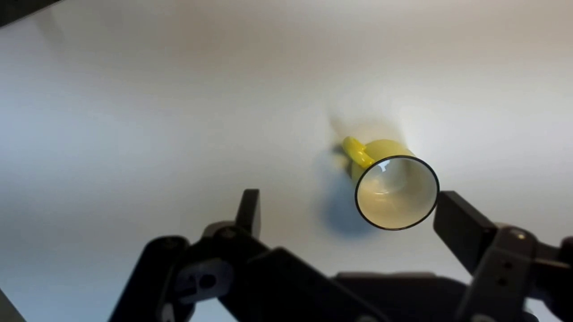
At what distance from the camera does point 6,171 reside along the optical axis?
0.49m

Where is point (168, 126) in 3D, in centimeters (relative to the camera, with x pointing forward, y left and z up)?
(45.5, 16.5, 5.0)

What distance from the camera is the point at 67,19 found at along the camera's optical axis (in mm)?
408

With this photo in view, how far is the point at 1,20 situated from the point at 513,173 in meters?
0.70

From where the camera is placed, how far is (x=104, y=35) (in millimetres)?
414

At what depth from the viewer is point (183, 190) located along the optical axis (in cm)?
49.1

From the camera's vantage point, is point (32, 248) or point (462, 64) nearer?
point (462, 64)

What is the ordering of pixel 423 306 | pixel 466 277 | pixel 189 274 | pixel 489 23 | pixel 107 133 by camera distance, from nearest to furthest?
pixel 423 306 → pixel 189 274 → pixel 489 23 → pixel 107 133 → pixel 466 277

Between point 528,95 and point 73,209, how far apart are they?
66.8 cm

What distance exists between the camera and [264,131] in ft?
1.48

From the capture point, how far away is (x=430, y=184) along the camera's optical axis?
39.1cm

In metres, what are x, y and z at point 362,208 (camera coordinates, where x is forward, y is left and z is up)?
(0.402, -0.090, -0.056)

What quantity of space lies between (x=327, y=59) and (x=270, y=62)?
0.07m

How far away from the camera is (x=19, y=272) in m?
0.56

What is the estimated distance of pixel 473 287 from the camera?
7.8 cm

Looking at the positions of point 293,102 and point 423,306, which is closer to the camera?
point 423,306

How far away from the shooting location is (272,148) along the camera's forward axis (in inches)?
18.17

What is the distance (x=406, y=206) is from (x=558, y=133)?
229mm

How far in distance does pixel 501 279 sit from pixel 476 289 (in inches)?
0.45

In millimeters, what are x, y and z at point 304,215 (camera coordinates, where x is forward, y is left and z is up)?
(499, -25, -81)

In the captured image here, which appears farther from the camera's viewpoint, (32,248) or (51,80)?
(32,248)

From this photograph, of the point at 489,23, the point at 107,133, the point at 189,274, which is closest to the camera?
the point at 189,274

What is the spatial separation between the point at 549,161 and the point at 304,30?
0.38 meters
